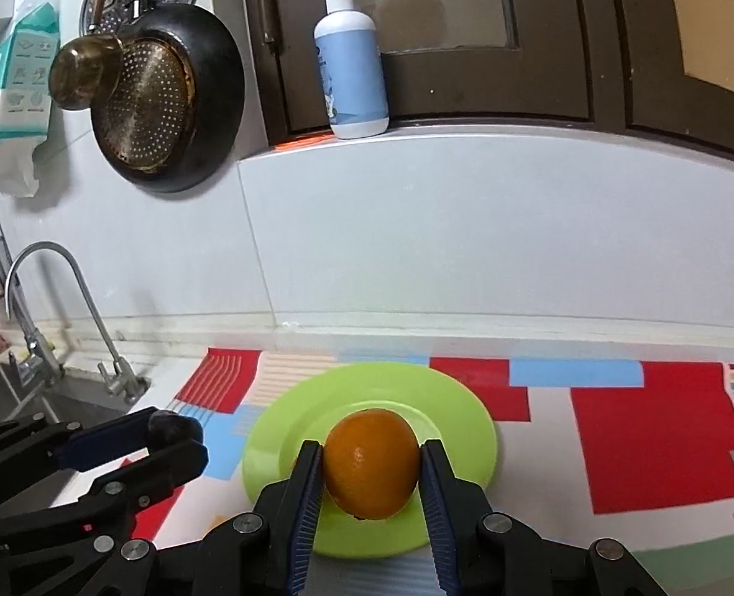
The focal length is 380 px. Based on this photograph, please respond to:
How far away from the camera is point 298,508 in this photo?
0.076 metres

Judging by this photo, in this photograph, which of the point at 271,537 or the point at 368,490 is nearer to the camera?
the point at 271,537

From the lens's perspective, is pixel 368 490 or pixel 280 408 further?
pixel 280 408

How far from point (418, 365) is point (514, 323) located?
0.112m

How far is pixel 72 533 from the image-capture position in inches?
2.90

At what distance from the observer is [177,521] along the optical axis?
0.260 m

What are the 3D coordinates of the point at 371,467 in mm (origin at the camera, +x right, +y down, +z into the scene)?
(1, 46, 97)

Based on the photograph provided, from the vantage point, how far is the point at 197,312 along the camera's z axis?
48.6 centimetres

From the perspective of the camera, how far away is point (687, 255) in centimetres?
29.2

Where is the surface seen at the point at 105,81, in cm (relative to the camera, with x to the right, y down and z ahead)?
(-27.4, -24.4, 28.9)

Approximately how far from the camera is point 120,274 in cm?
49.0

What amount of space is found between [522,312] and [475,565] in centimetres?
34.8

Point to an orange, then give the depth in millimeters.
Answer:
[371, 471], 96 millimeters

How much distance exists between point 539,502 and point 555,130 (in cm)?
33.7

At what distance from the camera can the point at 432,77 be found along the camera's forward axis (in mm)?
350

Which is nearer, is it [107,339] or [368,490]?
[368,490]

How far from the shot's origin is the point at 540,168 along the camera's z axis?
0.306m

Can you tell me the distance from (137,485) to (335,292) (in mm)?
323
